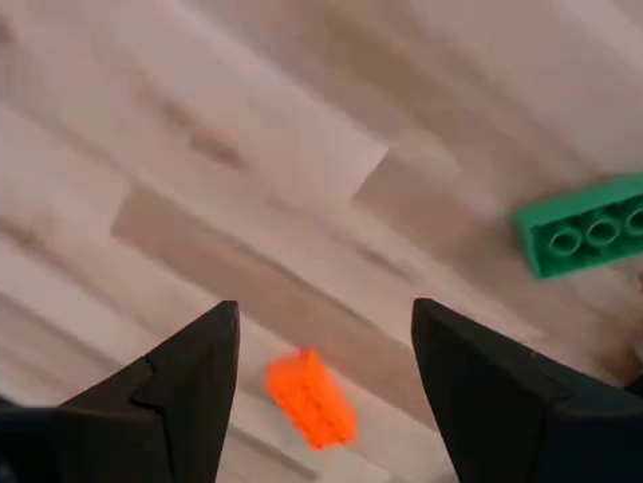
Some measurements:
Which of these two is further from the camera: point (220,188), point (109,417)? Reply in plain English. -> Point (220,188) is further away.
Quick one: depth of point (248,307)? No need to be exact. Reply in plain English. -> Roughly 27 cm from the viewpoint.
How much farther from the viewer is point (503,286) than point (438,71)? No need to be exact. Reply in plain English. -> 5 cm farther.
